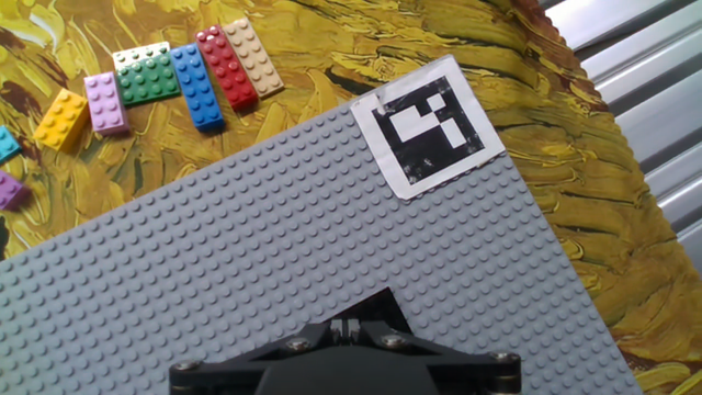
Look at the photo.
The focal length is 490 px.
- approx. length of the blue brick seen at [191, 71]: 5.0 cm
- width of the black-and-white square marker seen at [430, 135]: 6.9 cm
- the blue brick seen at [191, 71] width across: 1.6 cm
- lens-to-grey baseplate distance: 26.7 cm
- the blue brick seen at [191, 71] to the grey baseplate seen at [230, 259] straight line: 10.7 cm
